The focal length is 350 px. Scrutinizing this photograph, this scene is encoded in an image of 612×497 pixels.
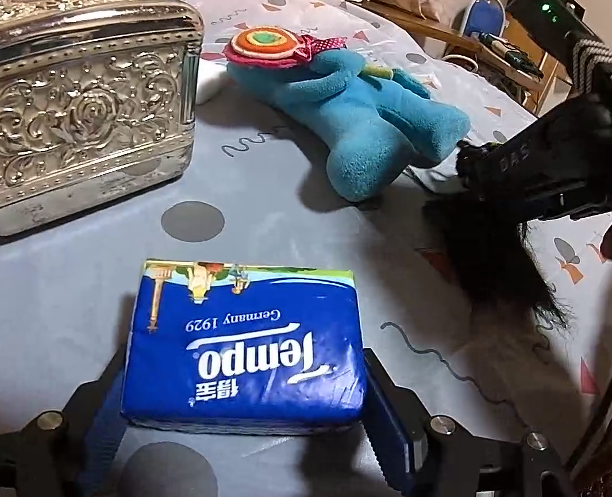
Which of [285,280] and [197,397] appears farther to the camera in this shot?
[285,280]

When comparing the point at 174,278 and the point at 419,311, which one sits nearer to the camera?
the point at 174,278

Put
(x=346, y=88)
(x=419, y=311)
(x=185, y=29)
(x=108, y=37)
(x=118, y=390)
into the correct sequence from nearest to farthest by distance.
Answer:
1. (x=118, y=390)
2. (x=108, y=37)
3. (x=185, y=29)
4. (x=419, y=311)
5. (x=346, y=88)

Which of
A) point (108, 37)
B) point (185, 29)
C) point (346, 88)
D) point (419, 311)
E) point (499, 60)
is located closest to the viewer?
point (108, 37)

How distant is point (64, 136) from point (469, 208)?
247mm

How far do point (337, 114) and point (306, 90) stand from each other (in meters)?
0.03

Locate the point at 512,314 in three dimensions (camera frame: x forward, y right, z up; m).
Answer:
(0.171, 0.118, -0.035)

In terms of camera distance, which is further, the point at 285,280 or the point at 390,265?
the point at 390,265

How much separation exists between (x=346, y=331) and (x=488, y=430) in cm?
8.6

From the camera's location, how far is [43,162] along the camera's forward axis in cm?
11.6

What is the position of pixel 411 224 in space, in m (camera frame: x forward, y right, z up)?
(0.203, 0.063, 0.014)

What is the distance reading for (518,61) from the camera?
4.178ft

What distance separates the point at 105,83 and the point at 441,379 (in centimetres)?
18.6

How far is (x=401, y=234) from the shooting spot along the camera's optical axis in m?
0.20

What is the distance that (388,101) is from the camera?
24.1cm

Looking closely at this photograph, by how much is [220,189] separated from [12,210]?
0.11m

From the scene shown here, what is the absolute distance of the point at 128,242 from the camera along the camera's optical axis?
0.480 ft

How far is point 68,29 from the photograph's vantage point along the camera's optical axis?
9.1 centimetres

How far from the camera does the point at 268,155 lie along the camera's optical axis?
22.1 centimetres

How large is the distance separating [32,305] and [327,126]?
0.19 metres

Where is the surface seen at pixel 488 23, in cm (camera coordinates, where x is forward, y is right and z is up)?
(147.7, 107.2, 122.7)

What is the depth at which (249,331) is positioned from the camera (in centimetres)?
9.9

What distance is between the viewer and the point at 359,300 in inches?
6.10
